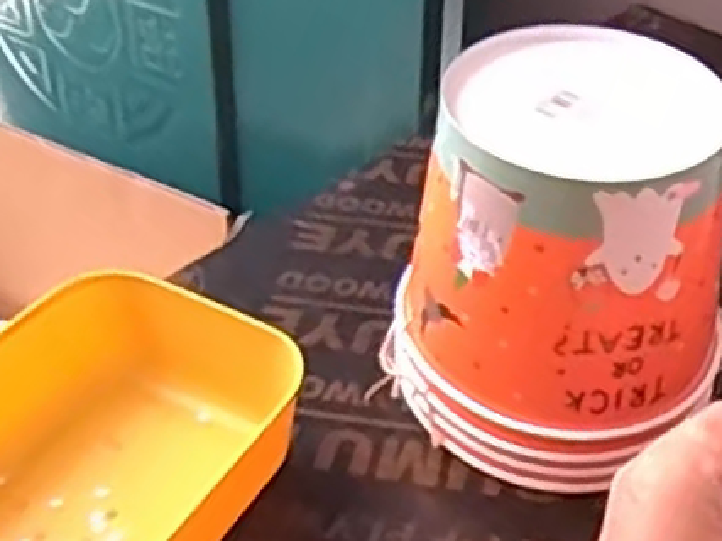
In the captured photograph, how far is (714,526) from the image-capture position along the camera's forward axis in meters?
0.392

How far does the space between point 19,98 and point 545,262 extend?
79.2cm

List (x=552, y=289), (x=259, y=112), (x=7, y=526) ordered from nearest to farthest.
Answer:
(x=552, y=289) → (x=7, y=526) → (x=259, y=112)

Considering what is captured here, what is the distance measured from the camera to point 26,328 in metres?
0.536

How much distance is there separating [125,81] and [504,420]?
59.8cm

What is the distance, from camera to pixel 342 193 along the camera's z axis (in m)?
0.722

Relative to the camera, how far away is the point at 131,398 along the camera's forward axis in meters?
0.570

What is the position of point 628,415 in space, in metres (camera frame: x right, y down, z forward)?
(0.123, 0.065, 0.503)

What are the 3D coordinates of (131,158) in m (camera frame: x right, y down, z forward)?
(-0.218, -0.110, 1.069)

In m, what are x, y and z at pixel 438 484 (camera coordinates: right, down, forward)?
(0.039, 0.101, 0.539)

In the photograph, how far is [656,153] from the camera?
464 millimetres

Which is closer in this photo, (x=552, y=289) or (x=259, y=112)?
(x=552, y=289)

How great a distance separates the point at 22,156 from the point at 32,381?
802 millimetres

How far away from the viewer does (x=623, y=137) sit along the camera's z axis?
47.7cm

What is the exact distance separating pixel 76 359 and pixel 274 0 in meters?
0.401

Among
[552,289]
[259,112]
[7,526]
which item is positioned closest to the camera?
[552,289]

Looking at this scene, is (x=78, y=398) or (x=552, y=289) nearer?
(x=552, y=289)

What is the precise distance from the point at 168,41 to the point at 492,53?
1.573 feet

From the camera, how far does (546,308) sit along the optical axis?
47.1cm

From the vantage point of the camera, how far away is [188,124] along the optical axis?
0.994 metres

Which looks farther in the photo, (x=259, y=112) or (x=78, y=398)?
(x=259, y=112)

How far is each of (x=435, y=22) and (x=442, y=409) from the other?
1.047 ft

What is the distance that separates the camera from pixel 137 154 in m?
1.052
